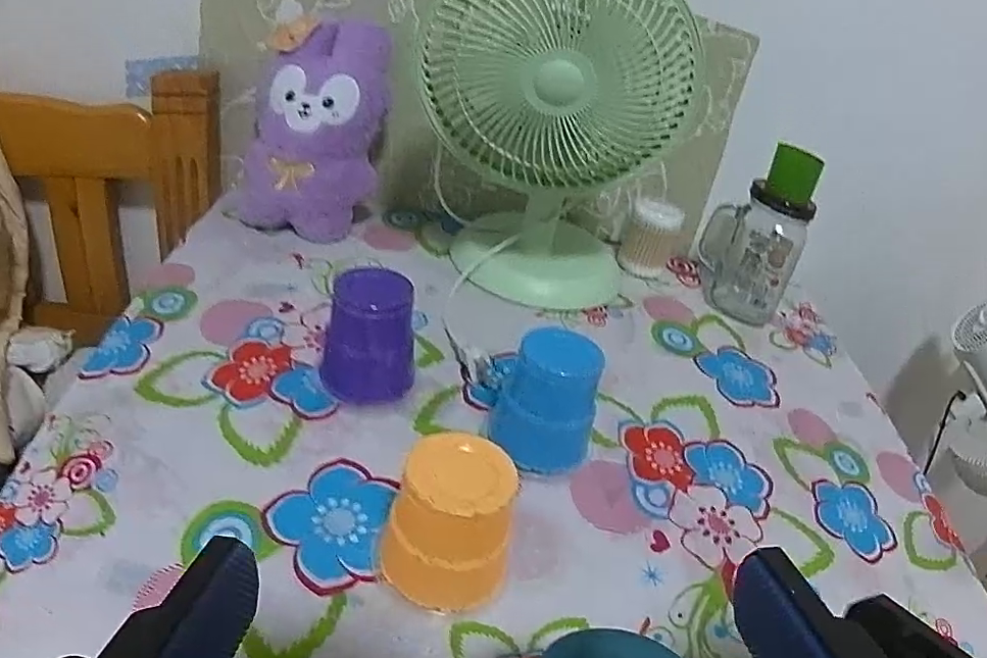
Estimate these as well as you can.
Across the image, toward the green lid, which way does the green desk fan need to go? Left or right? Right
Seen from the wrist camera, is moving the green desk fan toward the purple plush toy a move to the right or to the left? Left
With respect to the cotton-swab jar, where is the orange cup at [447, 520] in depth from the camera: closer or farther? Closer
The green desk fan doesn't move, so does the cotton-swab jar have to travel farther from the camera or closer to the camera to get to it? Closer
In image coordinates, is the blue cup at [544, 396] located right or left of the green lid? Left
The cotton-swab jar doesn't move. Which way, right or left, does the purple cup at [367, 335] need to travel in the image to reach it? Right
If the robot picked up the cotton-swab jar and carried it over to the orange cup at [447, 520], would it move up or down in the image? Down
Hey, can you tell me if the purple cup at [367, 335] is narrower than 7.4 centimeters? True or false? True
